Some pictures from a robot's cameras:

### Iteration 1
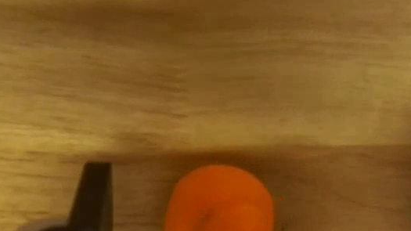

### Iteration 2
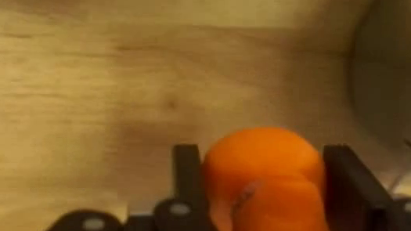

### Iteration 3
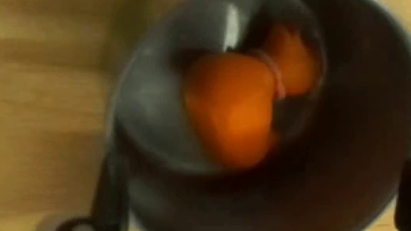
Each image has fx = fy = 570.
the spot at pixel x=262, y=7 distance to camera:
21cm
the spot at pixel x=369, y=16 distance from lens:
18cm
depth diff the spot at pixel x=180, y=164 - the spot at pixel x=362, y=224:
4cm
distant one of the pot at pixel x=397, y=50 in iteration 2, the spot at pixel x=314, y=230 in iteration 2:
the pot at pixel x=397, y=50 in iteration 2
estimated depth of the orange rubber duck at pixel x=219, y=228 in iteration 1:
18cm
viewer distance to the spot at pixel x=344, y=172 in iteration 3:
20cm
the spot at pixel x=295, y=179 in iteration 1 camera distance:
21cm
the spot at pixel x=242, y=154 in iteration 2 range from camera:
16cm
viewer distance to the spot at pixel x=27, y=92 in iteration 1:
20cm
